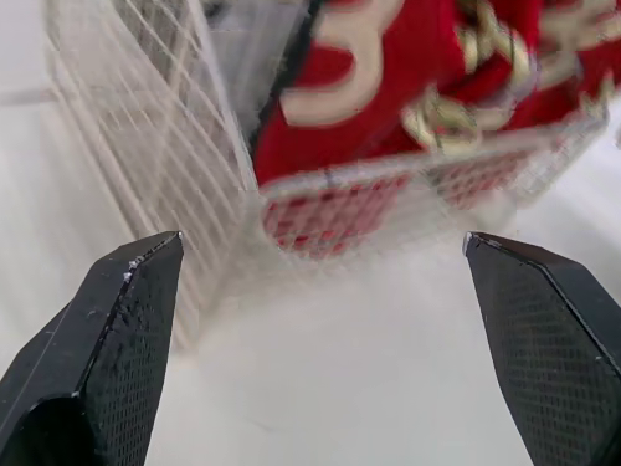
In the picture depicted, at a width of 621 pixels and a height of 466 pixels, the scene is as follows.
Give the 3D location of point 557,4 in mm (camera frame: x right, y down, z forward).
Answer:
(122, -114, 244)

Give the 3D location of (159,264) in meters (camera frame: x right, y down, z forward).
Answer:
(-0.026, 0.005, 0.084)

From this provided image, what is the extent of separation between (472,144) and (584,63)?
3.11 inches

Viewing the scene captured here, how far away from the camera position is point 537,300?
0.077 m

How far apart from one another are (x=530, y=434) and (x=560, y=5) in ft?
0.768

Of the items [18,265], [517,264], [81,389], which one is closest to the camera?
[81,389]

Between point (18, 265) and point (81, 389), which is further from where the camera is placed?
point (18, 265)

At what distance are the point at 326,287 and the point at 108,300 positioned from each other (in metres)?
0.212

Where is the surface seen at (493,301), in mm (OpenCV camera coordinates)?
(34, 13, 94)

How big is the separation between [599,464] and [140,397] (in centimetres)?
6.2

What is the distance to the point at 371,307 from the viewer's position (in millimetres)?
277

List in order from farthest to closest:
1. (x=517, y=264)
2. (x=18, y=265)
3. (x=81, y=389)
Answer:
(x=18, y=265) > (x=517, y=264) > (x=81, y=389)

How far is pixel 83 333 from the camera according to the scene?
0.062m

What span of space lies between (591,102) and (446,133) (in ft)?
0.339

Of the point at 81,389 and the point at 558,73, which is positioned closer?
the point at 81,389

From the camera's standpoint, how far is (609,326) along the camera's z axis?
67 millimetres

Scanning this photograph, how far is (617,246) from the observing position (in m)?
0.410

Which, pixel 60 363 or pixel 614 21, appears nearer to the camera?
pixel 60 363

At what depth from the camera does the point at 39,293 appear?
0.692ft

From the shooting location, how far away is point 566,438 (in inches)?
2.81

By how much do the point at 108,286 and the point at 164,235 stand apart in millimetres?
26

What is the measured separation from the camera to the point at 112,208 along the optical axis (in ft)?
0.833

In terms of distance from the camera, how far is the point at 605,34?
9.24 inches
